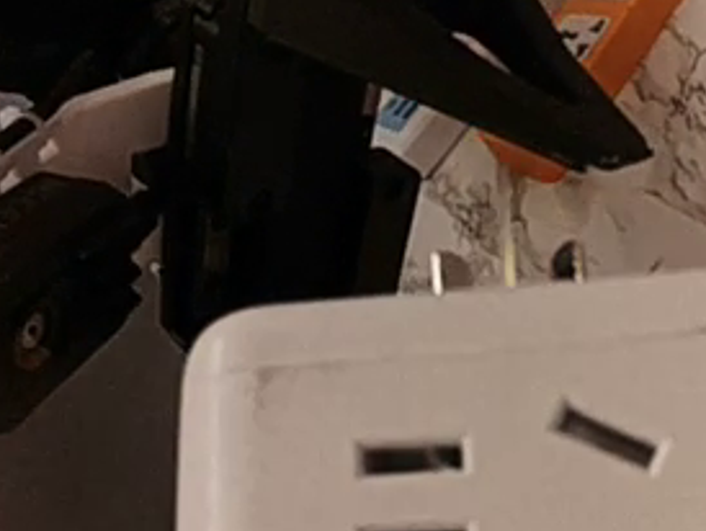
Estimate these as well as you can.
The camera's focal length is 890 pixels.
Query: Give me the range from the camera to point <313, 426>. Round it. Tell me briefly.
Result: Seen from the camera, point <313, 426> lies at a depth of 7 centimetres.
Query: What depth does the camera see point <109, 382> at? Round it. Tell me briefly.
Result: In this image, the depth of point <109, 382> is roughly 65 centimetres.
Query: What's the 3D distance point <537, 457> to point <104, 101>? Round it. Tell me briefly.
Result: The vector from point <537, 457> to point <104, 101> has a length of 17 centimetres.
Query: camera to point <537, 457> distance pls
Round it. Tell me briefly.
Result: Relative to the camera, point <537, 457> sits at a depth of 6 centimetres.
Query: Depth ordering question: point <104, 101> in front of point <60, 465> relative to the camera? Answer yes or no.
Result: Yes
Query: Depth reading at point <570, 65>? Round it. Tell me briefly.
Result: From the viewpoint of this photo, point <570, 65> is 17 centimetres away.
